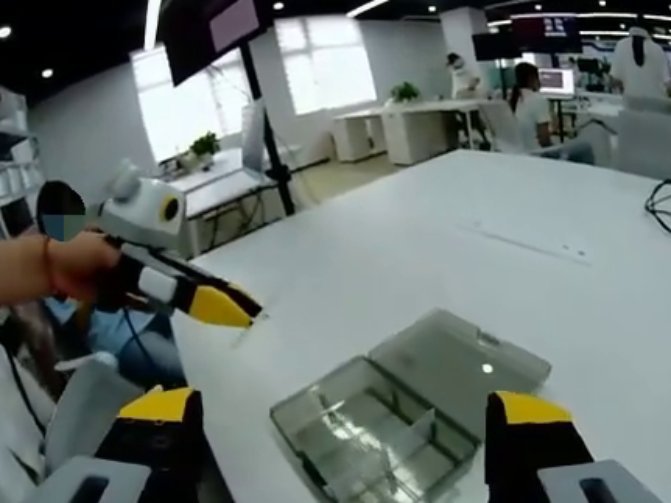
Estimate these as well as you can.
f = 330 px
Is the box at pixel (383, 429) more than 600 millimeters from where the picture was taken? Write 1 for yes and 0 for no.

0

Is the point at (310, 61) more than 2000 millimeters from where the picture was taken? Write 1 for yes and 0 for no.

1

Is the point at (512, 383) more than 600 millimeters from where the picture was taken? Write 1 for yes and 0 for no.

0

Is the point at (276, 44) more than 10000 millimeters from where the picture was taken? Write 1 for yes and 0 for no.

0

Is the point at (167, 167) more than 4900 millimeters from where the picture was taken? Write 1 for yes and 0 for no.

0

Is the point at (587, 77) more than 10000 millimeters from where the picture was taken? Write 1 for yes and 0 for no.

0

